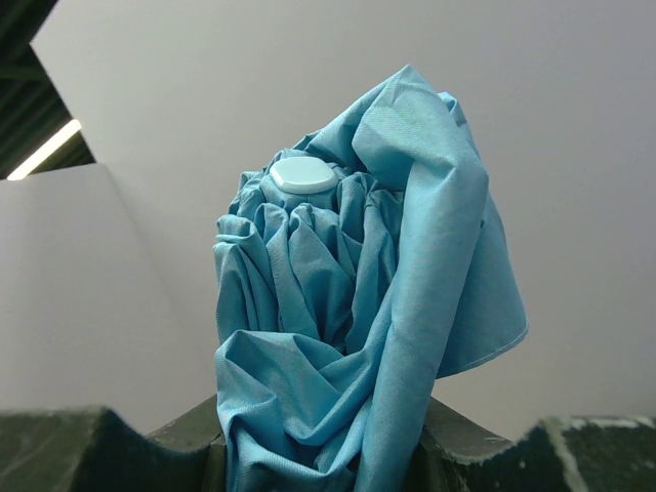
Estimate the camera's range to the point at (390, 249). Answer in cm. 9.1 cm
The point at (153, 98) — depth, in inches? 33.4 in
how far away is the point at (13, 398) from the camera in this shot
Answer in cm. 69.8 cm
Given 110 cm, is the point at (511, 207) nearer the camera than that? yes
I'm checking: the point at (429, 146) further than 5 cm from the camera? yes
